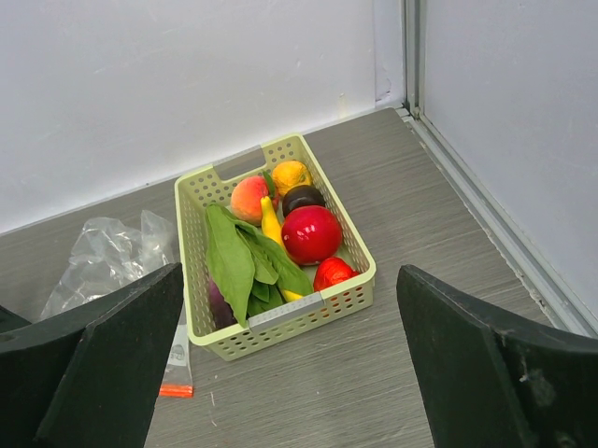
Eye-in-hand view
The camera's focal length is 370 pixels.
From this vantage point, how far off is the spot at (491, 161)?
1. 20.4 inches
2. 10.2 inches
1
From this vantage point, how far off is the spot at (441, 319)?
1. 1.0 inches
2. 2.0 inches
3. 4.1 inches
3
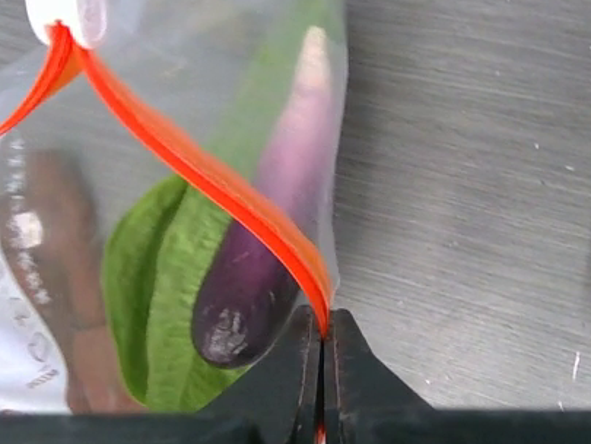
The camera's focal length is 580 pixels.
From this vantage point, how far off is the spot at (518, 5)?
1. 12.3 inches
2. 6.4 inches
1
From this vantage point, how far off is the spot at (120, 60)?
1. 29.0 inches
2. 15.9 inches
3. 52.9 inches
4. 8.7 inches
2
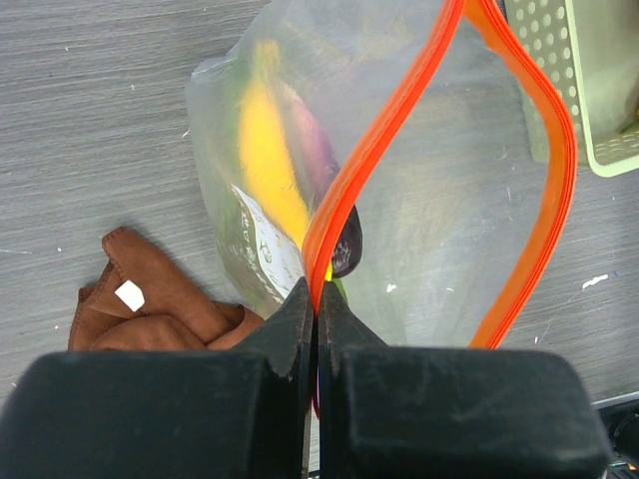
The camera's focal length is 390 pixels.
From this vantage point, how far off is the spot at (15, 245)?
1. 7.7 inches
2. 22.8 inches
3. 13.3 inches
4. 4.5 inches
3
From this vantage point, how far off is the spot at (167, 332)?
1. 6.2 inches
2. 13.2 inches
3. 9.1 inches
2
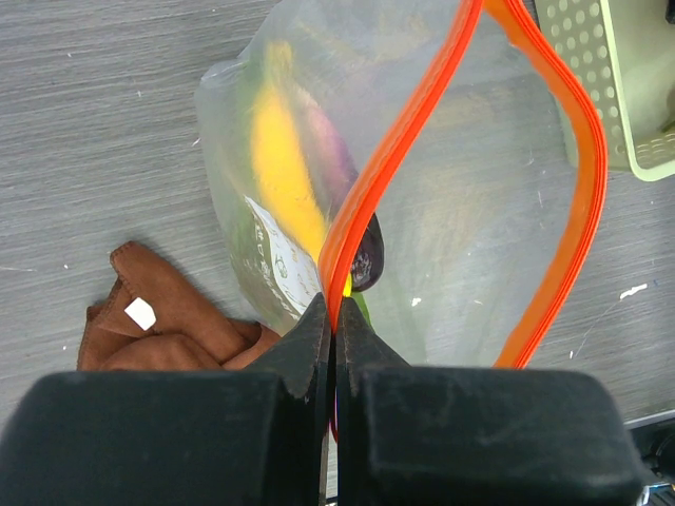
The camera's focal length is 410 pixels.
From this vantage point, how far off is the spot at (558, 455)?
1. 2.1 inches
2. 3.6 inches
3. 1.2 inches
3
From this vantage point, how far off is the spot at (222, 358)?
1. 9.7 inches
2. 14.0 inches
2
